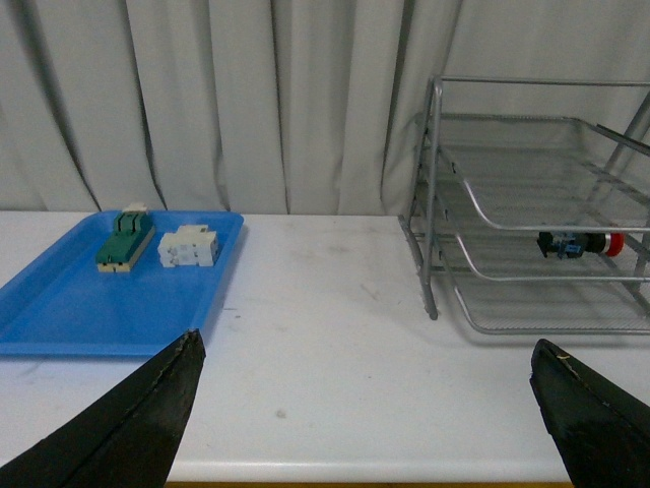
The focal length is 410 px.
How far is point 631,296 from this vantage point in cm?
54.2

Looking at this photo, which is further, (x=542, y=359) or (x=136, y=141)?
(x=136, y=141)

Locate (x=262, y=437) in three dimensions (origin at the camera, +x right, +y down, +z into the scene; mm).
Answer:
(-56, 169, 364)

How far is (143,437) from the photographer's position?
74mm

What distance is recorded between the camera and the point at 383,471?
1.114 feet

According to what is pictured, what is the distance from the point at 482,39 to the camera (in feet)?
1.888

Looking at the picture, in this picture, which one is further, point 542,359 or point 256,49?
point 256,49

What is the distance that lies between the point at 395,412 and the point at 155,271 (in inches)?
15.60

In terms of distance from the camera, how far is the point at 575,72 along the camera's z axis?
0.599m

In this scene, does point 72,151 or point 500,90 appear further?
point 72,151

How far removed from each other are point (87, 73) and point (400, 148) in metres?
0.494

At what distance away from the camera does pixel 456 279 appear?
0.574 m

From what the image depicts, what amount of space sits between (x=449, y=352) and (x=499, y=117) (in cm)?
38.3

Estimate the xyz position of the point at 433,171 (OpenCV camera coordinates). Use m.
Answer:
(0.137, -0.099, 0.510)

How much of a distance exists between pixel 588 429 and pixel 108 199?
0.788 m

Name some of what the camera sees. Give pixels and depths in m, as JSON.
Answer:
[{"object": "white block", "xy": [190, 247], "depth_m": 0.591}, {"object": "button", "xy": [581, 245], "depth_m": 0.518}, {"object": "green-and-cream component", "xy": [125, 241], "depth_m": 0.611}, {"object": "rack", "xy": [436, 203], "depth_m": 0.526}, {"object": "blue tray", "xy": [61, 306], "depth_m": 0.523}]

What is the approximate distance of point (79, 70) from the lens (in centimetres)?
60.1

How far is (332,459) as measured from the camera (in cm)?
34.7
